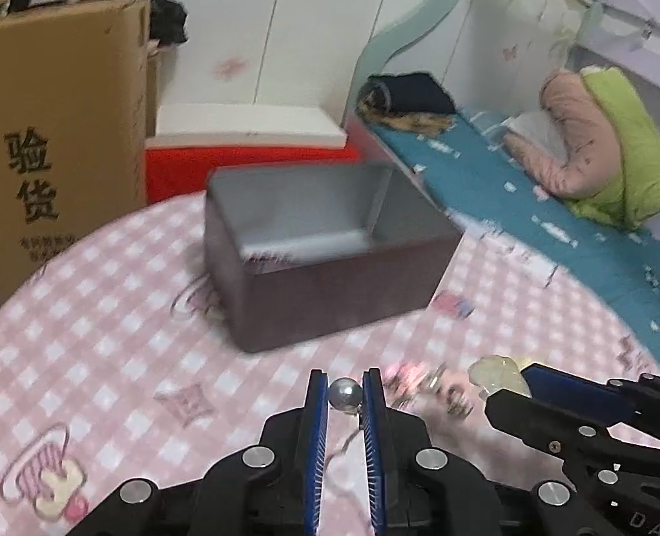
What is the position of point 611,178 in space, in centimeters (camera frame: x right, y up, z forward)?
(101.7, 33.7, 116.5)

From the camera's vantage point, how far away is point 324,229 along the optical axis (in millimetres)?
320

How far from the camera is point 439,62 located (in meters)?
1.541

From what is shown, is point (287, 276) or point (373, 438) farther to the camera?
point (287, 276)

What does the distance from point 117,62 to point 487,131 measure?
4.985ft

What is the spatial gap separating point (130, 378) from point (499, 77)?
1992 mm

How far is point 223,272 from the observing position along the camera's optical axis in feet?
0.748

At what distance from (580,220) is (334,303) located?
1.372 metres

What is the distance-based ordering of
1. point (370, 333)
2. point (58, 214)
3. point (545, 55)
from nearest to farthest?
point (370, 333) < point (58, 214) < point (545, 55)

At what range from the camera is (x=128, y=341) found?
21.2 cm

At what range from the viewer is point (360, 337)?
253 mm

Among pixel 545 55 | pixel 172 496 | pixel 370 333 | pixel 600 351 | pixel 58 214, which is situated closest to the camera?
pixel 172 496

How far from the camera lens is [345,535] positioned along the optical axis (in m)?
0.156

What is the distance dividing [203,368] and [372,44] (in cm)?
153.8

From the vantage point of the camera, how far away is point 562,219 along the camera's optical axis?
119.2 cm

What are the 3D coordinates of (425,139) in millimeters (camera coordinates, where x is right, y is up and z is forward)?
(350, 479, 1398)

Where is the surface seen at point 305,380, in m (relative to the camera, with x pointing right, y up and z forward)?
(-0.014, -0.064, 0.220)

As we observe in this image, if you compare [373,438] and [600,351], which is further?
[600,351]

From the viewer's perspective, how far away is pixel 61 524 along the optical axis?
123 millimetres

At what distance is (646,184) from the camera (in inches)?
44.53

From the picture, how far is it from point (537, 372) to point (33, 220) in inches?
38.07

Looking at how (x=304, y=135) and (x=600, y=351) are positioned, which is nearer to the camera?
(x=600, y=351)

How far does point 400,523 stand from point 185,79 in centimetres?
155.1
